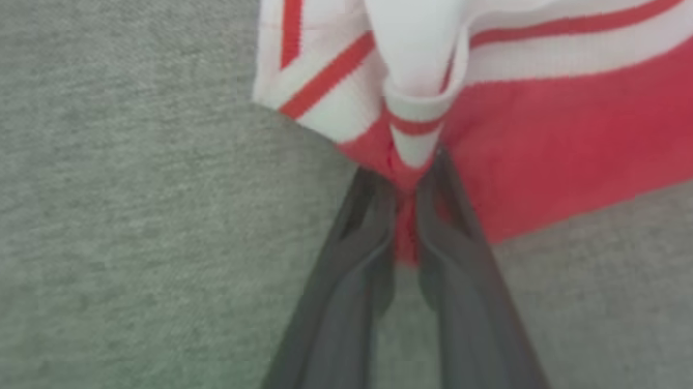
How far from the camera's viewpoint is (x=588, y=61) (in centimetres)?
9.8

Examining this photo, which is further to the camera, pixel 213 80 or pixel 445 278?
pixel 213 80

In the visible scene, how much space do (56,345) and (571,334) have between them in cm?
9.8

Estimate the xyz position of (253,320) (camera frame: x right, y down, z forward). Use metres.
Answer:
(-0.017, 0.023, 0.104)

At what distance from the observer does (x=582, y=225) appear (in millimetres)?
101

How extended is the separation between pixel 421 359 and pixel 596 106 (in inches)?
2.44

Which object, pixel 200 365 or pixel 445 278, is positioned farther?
pixel 200 365

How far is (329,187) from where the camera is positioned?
10.2 centimetres

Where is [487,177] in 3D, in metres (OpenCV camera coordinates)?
(0.028, -0.003, 0.099)

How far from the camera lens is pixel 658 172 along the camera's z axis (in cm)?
9.8

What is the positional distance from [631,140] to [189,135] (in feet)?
0.290

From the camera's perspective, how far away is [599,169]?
0.321 ft

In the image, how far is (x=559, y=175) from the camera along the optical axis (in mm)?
98

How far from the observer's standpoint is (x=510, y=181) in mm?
99

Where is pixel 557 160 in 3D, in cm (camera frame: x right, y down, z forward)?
(4.2, -0.6, 9.8)

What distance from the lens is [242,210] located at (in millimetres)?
103

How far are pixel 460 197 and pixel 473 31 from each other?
0.036 metres

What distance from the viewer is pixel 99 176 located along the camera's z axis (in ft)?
0.343

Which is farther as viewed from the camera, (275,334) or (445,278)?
(275,334)

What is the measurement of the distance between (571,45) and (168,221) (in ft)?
0.287
